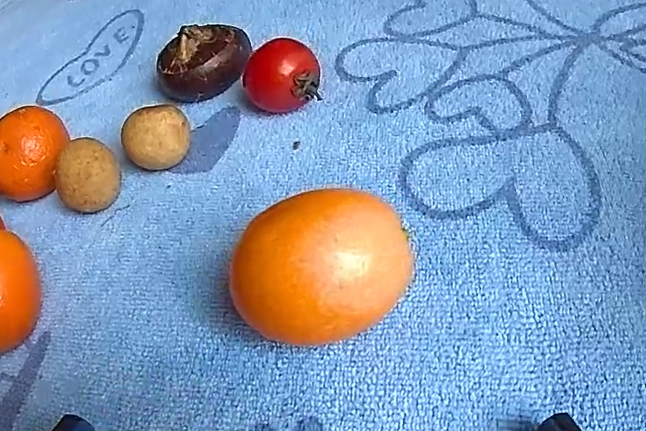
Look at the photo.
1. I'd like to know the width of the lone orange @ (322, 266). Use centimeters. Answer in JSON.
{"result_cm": 4.4}
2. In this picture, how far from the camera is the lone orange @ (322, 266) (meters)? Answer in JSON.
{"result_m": 0.117}
